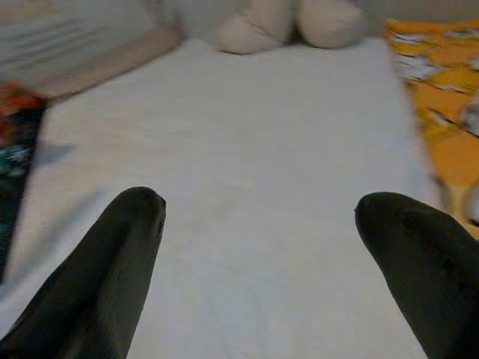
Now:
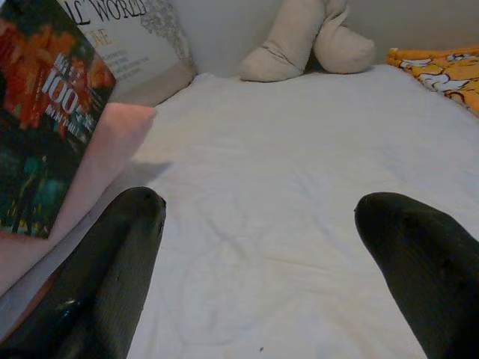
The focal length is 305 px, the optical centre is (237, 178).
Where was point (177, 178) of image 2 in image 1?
[66, 165]
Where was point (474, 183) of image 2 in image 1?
[331, 206]
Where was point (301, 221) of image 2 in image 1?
hidden
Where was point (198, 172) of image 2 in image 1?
[89, 160]
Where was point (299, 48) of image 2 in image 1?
[276, 17]
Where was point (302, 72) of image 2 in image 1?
[282, 44]
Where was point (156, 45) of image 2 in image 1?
[125, 11]
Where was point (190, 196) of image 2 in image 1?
[59, 187]
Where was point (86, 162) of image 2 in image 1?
out of view
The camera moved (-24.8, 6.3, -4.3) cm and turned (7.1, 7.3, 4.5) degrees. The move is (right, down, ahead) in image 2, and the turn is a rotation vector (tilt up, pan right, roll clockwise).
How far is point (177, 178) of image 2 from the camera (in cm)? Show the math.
Same point in image 1: (66, 165)
Lens distortion: small
With the camera's turn undone = (66, 165) rotated by (-7.1, -7.3, -4.5) degrees = (11, 220)
Shift in x = 11 − 177 = -166 px
Pixels from centre = 11 − 237 = -226 px
Depth = (focal length × move right − pixels from centre × move ahead) / shift = (305 × (-24.8) − (-226) × (-4.3)) / (-166) = (-7564 − 971.8) / (-166) = -8535.8 / (-166) = 51.4 cm
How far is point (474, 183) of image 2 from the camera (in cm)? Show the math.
Same point in image 1: (331, 206)
Lens distortion: small
With the camera's turn undone = (331, 206) rotated by (-7.1, -7.3, -4.5) degrees = (294, 237)
Shift in x = 294 − 474 = -180 px
Pixels from centre = 294 − 237 = 57 px
Depth = (focal length × move right − pixels from centre × move ahead) / shift = (305 × (-24.8) − 57 × (-4.3)) / (-180) = (-7564 − (-245.1)) / (-180) = -7318.9 / (-180) = 40.7 cm
